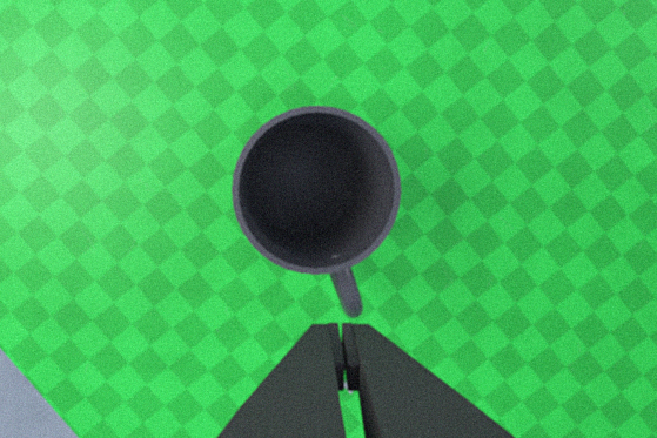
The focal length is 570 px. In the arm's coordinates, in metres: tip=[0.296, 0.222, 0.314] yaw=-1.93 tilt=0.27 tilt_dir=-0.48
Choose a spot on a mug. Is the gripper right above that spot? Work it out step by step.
Mug: pixel (317, 194)
Spot straight below the gripper: (294, 211)
Gap right in the picture ≈ 0.015 m
Gap up in the picture ≈ 0.011 m
Picture right, in the arm's axes = (cos(yaw), sin(yaw)) = (cos(-1.93), sin(-1.93)) = (-0.352, -0.936)
Picture up, in the arm's axes = (-sin(yaw), cos(yaw)) = (0.936, -0.352)
Move = gap right × picture right + gap up × picture up = 0.015 × (-0.352, -0.936) + 0.011 × (0.936, -0.352) = (0.005, -0.018) m
Target = tip + move = (0.296, 0.222) + (0.005, -0.018) = (0.301, 0.204) m
Distance to move = √(0.005² + (-0.018)²) = 0.019 m
Lined up (within 0.02 m)? 0.019 < 0.02, so yes
